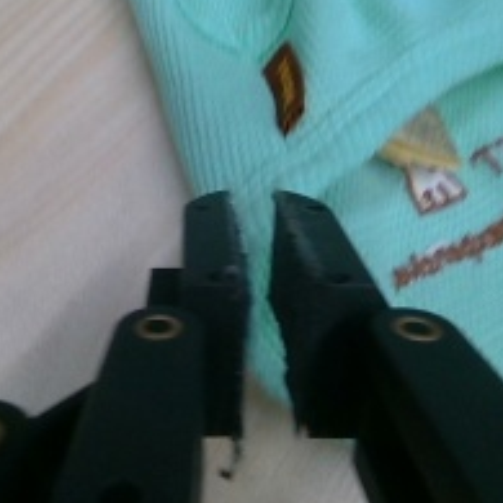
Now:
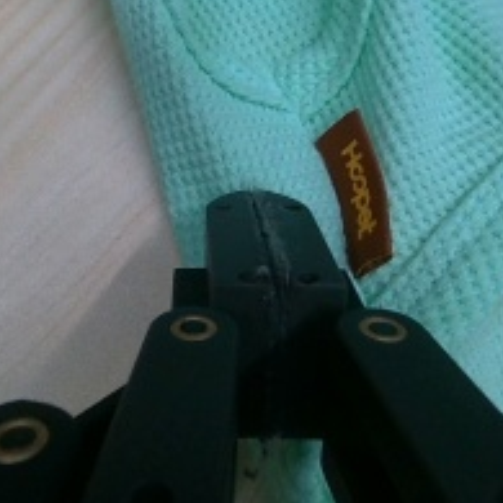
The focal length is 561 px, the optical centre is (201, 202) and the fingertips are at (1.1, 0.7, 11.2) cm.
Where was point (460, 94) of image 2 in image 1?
[360, 30]
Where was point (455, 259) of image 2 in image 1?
[350, 123]
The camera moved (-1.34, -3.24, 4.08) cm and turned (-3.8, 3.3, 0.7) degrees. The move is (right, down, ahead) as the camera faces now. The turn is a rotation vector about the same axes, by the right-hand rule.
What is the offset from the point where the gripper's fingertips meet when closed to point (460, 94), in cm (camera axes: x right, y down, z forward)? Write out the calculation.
In image 1: (360, 30)
Lens distortion: small
With the camera's turn undone = (360, 30) rotated by (3.8, -3.3, -0.7) degrees = (326, -11)
Disparity in x = 326 − 460 = -134 px
Pixels from centre = 326 − 201 = 125 px
Depth = (focal length × move right − pixels from centre × move ahead) / disparity = (561 × (-1.34) − 125 × 4.08) / (-134) = (-751.74 − 510) / (-134) = -1261.74 / (-134) = 9.4 cm
Right of the camera = (x − centre x) × depth / focal length = (460 − 201) × 9.4 / 561 = 4.3 cm
Down from the camera = (y − centre y) × depth / focal length = (94 − 202) × 9.4 / 561 = -1.8 cm
Offset = (right, down, depth) − fingertips = (4.3, -1.8, 9.4) − (1.1, 0.7, 11.2) = (3.2, -2.5, -1.8) cm
Is that point where the fingertips would close? no
